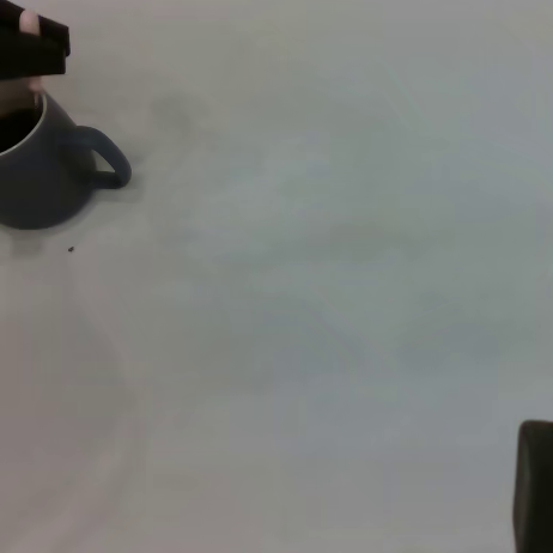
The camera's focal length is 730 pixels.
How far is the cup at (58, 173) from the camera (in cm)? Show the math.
True size ≈ 9.3 cm
Edges: (19, 228), (92, 128)
Size in pixels = sqrt((92 - 19)^2 + (228 - 128)^2) = 124 px
Distance = focal length * true size / size in pixels = 730 * 9.3 / 124 = 54.8 cm
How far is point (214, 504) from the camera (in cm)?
45.2
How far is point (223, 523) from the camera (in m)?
0.45
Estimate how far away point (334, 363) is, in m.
0.50
